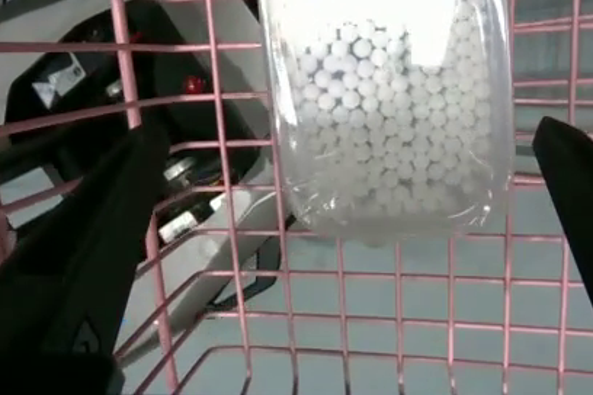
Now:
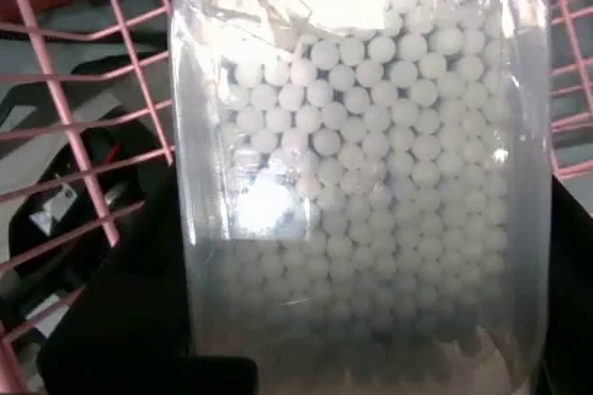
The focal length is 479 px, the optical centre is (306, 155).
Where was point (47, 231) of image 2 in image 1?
[47, 105]
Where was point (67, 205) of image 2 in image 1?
[73, 82]
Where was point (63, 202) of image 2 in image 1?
[69, 78]
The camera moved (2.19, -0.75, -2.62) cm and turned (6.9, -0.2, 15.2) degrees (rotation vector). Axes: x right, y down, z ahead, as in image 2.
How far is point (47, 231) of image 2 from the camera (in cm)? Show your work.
Same point in image 1: (47, 105)
Lens distortion: small
Without the rotation = (47, 105) rotated by (-6.9, 0.2, -15.2) degrees = (52, 232)
Parallax in x = 52 - 47 = 5 px, too small to triangulate
Estimated depth: about 79.2 cm
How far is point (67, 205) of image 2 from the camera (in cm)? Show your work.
Same point in image 1: (73, 82)
Lens distortion: small
Without the rotation = (73, 82) rotated by (-6.9, 0.2, -15.2) degrees = (72, 202)
Parallax in x = 72 - 67 = 5 px, too small to triangulate
Estimated depth: about 77.3 cm
